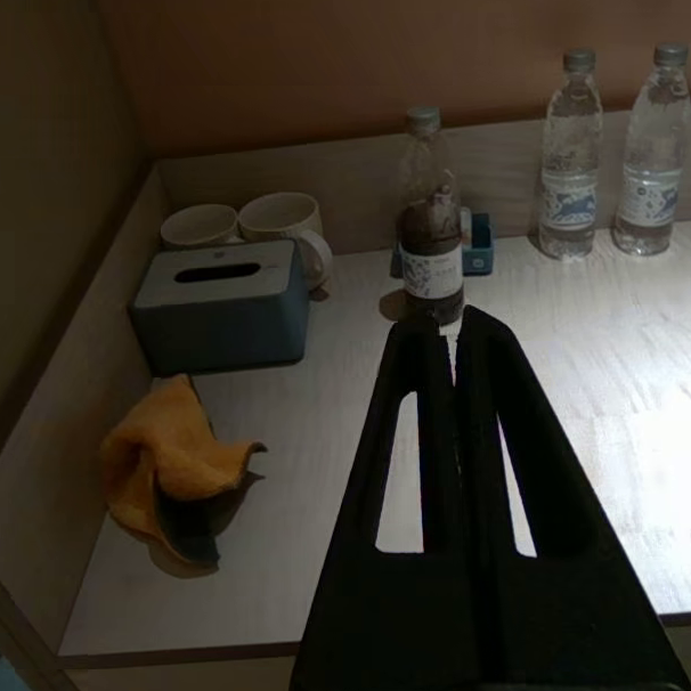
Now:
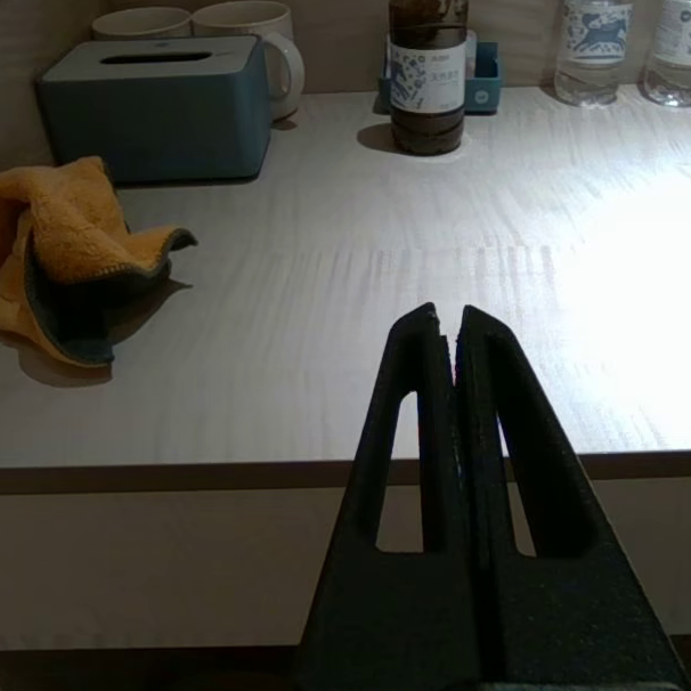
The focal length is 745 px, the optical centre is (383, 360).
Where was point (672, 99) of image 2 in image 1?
[638, 247]
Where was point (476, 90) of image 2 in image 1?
[473, 258]
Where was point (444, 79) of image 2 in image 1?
[445, 274]
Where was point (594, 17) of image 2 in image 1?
[566, 196]
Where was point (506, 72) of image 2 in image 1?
[499, 231]
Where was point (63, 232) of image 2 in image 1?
[178, 471]
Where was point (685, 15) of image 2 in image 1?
[641, 190]
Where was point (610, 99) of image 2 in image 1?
[587, 250]
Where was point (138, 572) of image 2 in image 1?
out of view
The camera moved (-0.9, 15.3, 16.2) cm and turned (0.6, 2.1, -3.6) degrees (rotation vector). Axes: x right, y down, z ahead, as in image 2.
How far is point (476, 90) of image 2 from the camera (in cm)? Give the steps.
In image 1: (473, 258)
Lens distortion: small
Corrected for the turn = (473, 258) rotated by (-0.6, -2.1, 3.6) degrees = (451, 271)
Parallax in y = 271 - 90 = 181 px
Pixels from centre = 271 - 360 = -89 px
Depth = (focal length · move down - pixels from centre · move ahead) / parallax = (745 · 15.3 - (-89) · 16.2) / 181 = (11398.5 - (-1441.8)) / 181 = 12840.3 / 181 = 70.9 cm
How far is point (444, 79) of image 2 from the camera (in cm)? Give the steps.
In image 1: (445, 274)
Lens distortion: small
Corrected for the turn = (445, 274) rotated by (-0.6, -2.1, 3.6) degrees = (423, 285)
Parallax in y = 285 - 79 = 206 px
Pixels from centre = 285 - 360 = -75 px
Depth = (focal length · move down - pixels from centre · move ahead) / parallax = (745 · 15.3 - (-75) · 16.2) / 206 = (11398.5 - (-1215)) / 206 = 12613.5 / 206 = 61.2 cm
